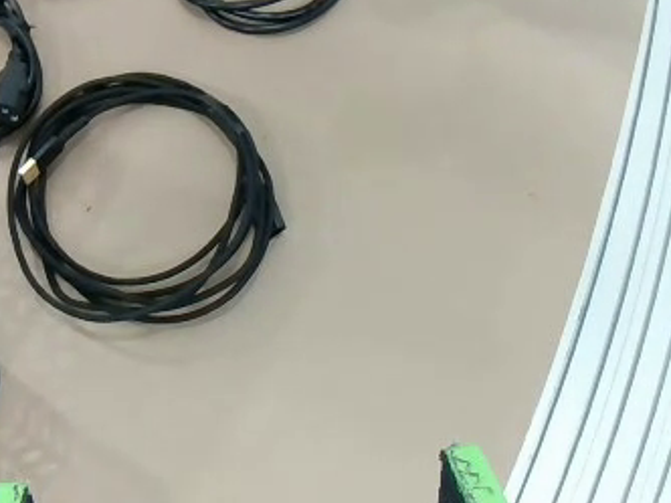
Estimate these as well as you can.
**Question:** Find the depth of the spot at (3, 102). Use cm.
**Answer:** The depth is 40.6 centimetres.

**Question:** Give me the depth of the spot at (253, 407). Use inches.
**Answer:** About 15.5 inches from the camera.

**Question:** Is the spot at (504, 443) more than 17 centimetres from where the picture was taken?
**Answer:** Yes.

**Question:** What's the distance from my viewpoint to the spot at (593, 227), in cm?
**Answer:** It's about 45.9 centimetres away.

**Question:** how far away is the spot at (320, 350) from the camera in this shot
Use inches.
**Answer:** The spot at (320, 350) sits about 16.1 inches away.

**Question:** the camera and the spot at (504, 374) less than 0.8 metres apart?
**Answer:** Yes.

